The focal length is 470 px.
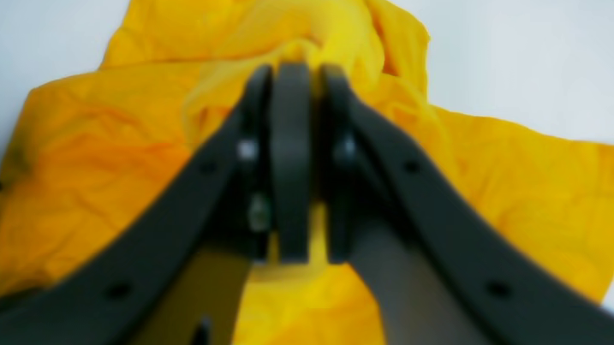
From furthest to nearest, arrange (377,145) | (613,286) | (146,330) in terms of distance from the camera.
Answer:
(613,286) > (377,145) > (146,330)

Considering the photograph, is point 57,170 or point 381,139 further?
point 57,170

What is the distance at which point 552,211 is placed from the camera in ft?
1.137

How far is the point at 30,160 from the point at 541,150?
39.7 cm

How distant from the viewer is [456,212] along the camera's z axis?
0.073m

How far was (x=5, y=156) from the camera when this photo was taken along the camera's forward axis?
36.8 centimetres

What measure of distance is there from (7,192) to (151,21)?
0.601ft

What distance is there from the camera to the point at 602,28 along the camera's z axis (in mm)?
413

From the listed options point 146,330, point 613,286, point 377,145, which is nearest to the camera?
point 146,330

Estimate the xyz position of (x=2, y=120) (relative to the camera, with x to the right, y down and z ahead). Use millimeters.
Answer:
(-251, -44, 385)

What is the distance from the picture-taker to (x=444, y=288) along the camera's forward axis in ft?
0.203

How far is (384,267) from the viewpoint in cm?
8.5

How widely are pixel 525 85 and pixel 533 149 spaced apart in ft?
0.203

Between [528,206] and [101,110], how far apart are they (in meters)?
0.340

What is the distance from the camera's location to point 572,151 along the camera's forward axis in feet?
1.197

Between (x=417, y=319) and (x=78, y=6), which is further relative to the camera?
(x=78, y=6)

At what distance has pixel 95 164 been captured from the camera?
36.2cm

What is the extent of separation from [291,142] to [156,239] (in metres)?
0.032

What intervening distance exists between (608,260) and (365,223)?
0.315 m

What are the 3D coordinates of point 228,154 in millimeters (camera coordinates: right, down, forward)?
(-15, -4, 87)

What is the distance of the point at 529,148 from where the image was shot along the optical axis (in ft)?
1.201

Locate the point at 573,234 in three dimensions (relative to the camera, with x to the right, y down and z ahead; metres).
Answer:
(0.190, 0.044, 0.339)

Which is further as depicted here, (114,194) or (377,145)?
(114,194)
